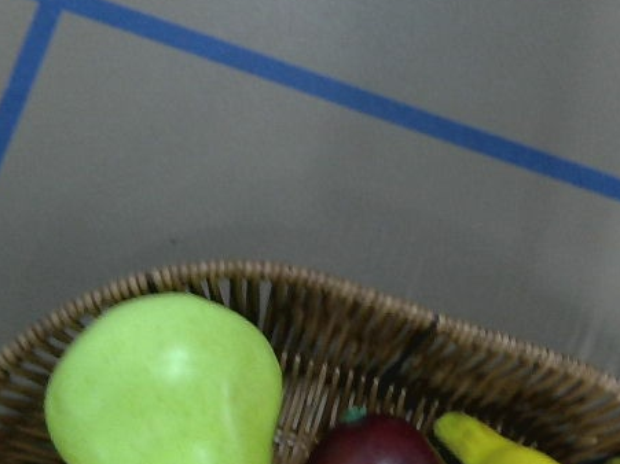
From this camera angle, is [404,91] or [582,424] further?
[404,91]

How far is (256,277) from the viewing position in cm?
23.2

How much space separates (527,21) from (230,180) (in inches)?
6.13

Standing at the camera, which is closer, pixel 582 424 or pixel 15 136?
pixel 582 424

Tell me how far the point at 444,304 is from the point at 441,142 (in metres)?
0.07

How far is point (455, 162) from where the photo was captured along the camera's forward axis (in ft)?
0.94

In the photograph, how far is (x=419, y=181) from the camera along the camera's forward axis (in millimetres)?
286

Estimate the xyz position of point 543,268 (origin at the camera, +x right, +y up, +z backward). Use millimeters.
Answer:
(107, -17, -289)

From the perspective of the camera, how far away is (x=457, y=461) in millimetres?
254

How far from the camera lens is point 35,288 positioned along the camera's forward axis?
0.890 ft

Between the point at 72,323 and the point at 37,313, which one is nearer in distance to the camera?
the point at 72,323

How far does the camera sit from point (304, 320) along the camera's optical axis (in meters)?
0.24

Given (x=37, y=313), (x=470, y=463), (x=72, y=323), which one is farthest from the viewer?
(x=37, y=313)

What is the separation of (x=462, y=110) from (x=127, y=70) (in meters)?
0.15

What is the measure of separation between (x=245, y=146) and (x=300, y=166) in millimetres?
26

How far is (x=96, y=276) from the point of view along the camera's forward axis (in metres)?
0.27

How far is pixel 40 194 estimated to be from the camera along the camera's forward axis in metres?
0.27

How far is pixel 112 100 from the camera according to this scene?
0.911 ft

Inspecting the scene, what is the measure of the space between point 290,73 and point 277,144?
0.03 metres

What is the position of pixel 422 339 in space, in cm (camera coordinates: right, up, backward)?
(4.2, -4.0, -23.7)

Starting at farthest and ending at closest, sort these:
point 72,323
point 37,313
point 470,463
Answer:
1. point 37,313
2. point 470,463
3. point 72,323

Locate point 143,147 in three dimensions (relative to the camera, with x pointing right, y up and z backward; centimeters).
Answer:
(-7.2, 3.7, -27.8)

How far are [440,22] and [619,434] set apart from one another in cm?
19.2
